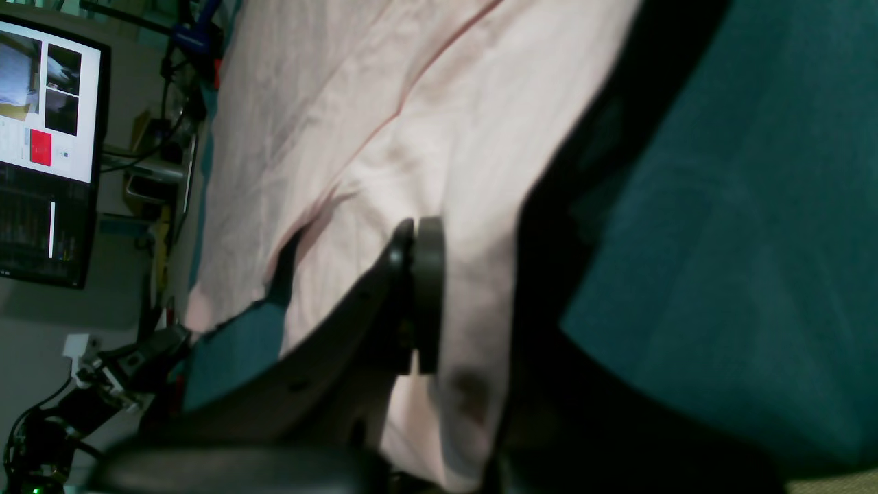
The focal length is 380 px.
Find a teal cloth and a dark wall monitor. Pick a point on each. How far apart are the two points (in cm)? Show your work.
Teal cloth: pixel (724, 307), depth ~ 8.0 cm
Dark wall monitor: pixel (53, 62), depth ~ 73.7 cm
Difference across the image ~ 92.0 cm
Depth difference = 73.7 - 8.0 = 65.7 cm
Total distance = sqrt(difference across the image**2 + depth difference**2) = sqrt(92.0**2 + 65.7**2) = 113.1 cm
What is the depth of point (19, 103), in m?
0.753
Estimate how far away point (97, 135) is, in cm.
81.9
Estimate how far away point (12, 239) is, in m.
0.842
